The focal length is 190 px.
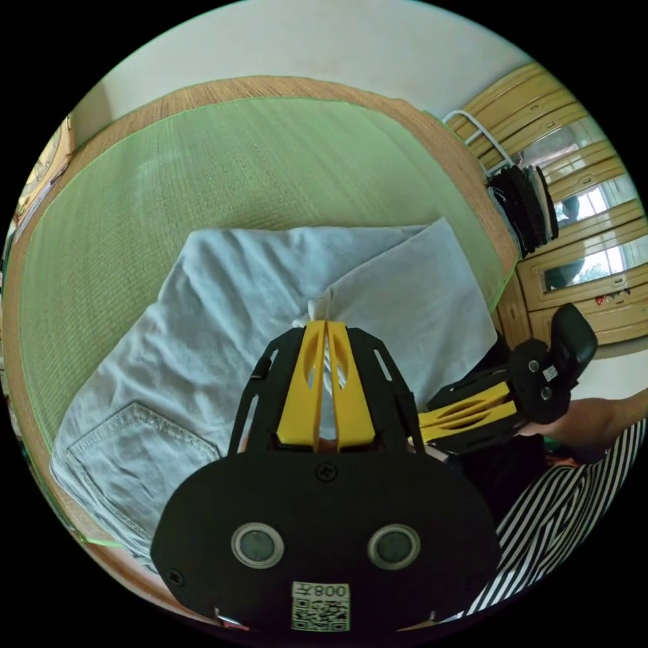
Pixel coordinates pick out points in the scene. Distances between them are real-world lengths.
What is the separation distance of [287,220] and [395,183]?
31.7cm

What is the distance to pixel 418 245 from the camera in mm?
309

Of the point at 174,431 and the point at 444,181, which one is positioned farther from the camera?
the point at 444,181

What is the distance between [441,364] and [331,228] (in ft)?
0.979

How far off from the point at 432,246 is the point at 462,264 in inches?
3.68

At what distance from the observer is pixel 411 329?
28.8cm

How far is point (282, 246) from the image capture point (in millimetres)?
233

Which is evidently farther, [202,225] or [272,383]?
[202,225]

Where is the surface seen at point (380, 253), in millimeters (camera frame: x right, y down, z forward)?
(90, -132, 303)

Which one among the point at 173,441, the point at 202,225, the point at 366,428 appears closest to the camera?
the point at 366,428

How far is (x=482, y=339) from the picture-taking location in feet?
1.155

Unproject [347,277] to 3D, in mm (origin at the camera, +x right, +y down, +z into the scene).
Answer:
(28, -75, 262)

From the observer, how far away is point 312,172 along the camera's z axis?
0.981ft

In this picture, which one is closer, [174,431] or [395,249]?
[174,431]

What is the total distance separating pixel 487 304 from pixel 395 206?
0.384 m

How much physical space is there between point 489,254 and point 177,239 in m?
0.878

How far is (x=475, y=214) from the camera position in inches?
20.88

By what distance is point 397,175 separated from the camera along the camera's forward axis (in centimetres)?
38.1

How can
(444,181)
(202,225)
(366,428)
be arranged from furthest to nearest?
(444,181) > (202,225) > (366,428)

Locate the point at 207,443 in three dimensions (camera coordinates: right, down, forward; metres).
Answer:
(-0.145, 0.135, 0.175)

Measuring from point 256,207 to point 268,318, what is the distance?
19.0cm

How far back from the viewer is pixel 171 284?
0.571ft

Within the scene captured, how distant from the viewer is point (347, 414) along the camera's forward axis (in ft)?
0.229
